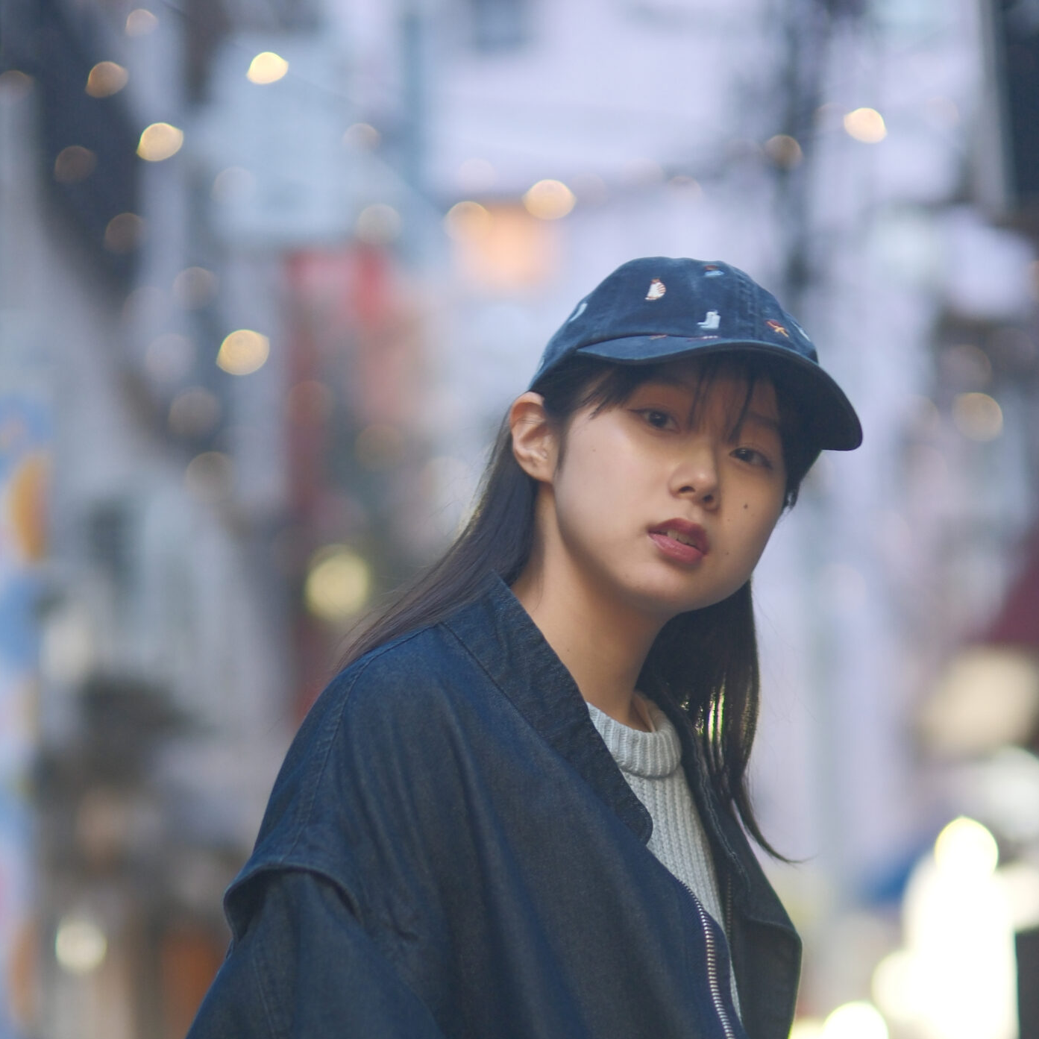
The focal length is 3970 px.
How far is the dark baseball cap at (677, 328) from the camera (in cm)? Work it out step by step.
Opposite edges: (536, 369), (863, 435)
Physical span ~ 20.8 cm
Apparent span = sqrt((863 - 536)**2 + (435 - 369)**2) = 334 px
Distance = focal length * physical span / apparent span = 3970 * 20.8 / 334 = 247.2 cm
